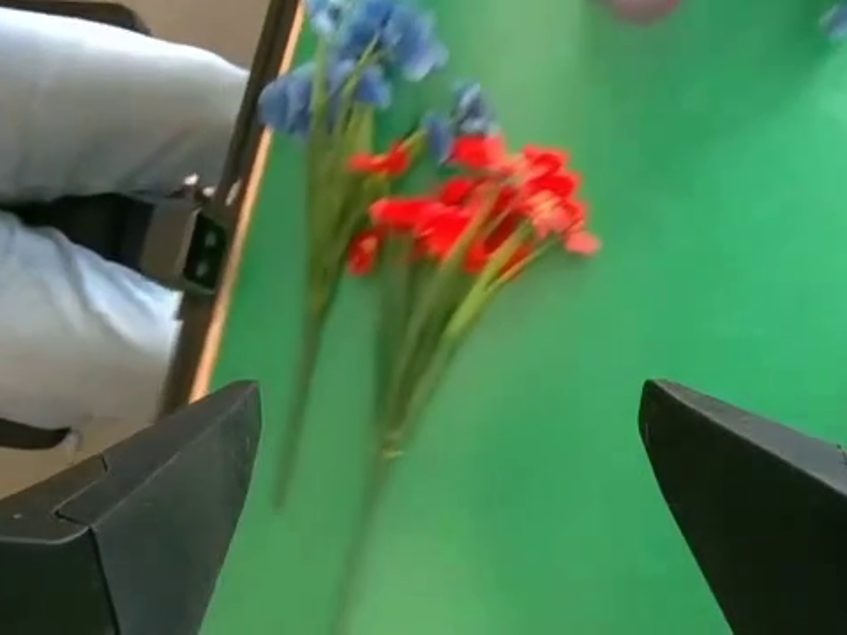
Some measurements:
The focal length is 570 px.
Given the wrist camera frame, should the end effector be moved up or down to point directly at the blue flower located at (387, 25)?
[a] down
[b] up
b
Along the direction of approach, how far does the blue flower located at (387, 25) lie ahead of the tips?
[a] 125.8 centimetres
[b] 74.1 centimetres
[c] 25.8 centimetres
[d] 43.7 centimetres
c
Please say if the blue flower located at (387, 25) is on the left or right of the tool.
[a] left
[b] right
a
